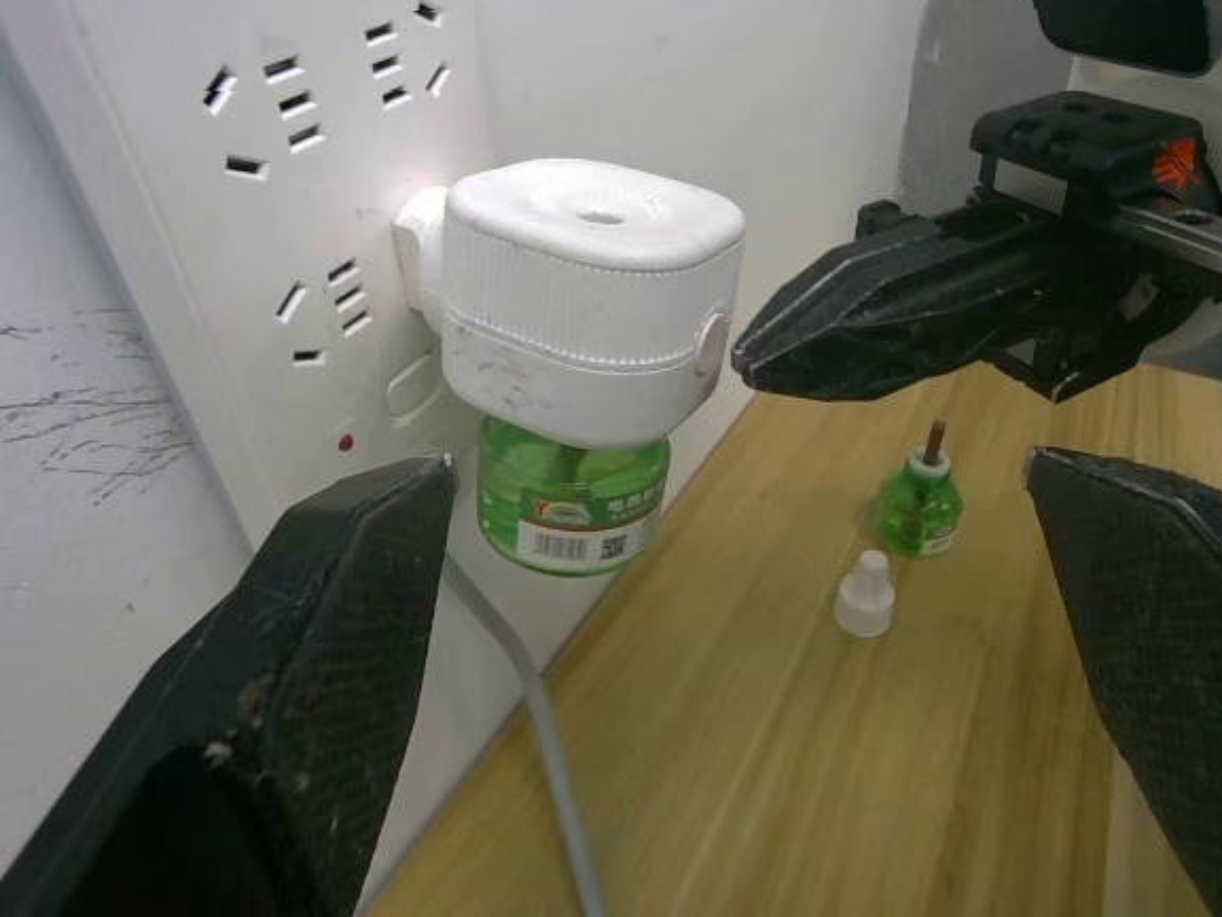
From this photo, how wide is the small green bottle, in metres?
approx. 0.04 m
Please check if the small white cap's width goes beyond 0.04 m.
no
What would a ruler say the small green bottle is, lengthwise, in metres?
approx. 0.07 m
